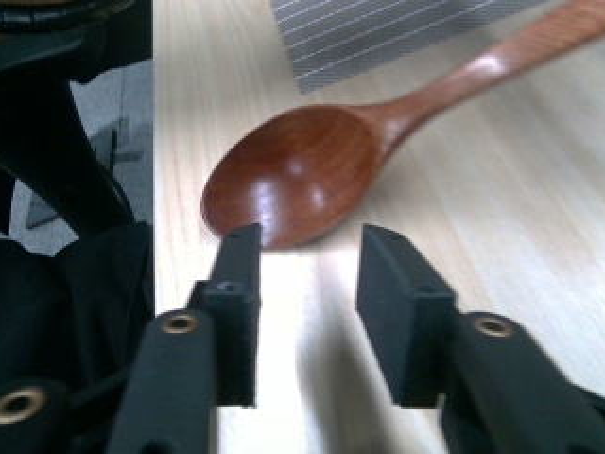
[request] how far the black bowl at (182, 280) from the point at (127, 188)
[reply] Not in the image
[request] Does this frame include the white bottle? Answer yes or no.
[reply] No
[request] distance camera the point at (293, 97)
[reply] 18.7 cm
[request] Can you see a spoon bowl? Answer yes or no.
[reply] Yes
